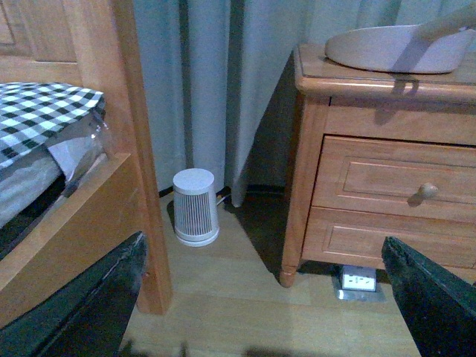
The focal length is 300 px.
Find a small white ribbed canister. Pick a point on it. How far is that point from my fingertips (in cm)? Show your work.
Where the fingertips would meet: at (263, 245), depth ≈ 10.2 cm
Small white ribbed canister: at (195, 204), depth ≈ 80.2 cm
Ahead = object depth − fingertip depth = 80.2 − 10.2 = 70.0 cm
Right of the fingertips ≈ -12.1 cm
Down from the fingertips ≈ 3.8 cm
Distance = √(ahead² + right² + down²) = √(70.0² + (-12.1)² + 3.8²) = 71.1 cm
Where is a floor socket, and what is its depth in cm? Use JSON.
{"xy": [356, 281], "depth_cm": 67.9}
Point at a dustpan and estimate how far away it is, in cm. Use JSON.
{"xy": [395, 48], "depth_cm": 43.4}
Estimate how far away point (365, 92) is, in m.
0.422
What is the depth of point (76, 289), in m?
0.072
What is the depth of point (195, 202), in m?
0.800
